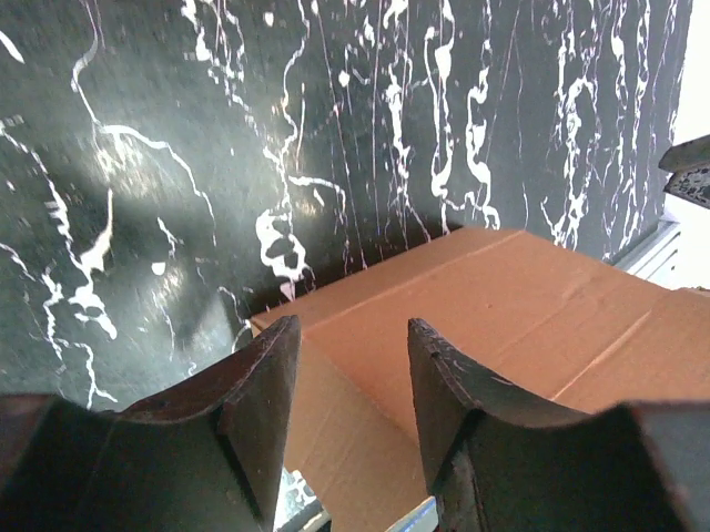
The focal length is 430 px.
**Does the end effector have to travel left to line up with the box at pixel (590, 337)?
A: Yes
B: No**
B: No

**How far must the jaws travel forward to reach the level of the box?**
2.6 cm

